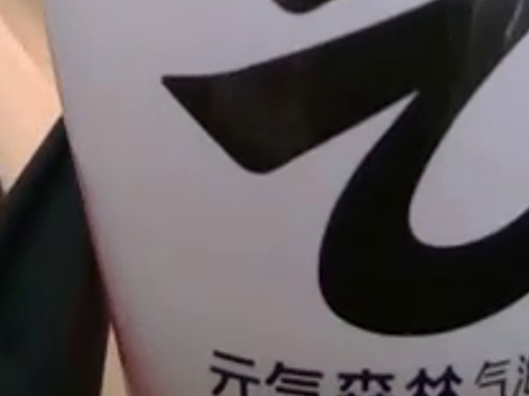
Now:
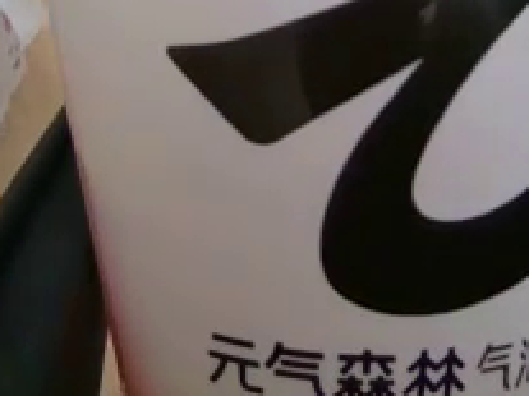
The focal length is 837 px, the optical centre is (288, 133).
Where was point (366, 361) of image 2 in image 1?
moved
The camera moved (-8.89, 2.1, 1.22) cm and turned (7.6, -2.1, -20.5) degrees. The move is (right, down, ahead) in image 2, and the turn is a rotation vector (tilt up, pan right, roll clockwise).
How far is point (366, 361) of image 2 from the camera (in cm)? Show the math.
Match in image 1: it moved, so can't triangulate
Depth by eye: about 7.8 cm
